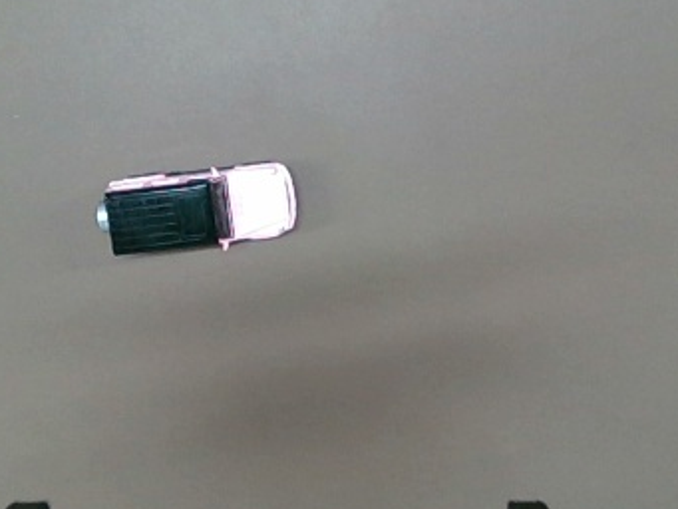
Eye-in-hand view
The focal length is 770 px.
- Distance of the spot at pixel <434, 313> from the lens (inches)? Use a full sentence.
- Looking through the camera, the spot at pixel <434, 313> is about 22.1 inches away.
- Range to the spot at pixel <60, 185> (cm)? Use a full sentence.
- The spot at pixel <60, 185> sits 53.9 centimetres from the camera.
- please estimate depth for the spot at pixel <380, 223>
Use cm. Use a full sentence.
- The range from the camera to the spot at pixel <380, 223> is 54.8 centimetres.
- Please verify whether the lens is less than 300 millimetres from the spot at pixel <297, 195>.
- no
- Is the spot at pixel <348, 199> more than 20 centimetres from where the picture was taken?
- yes
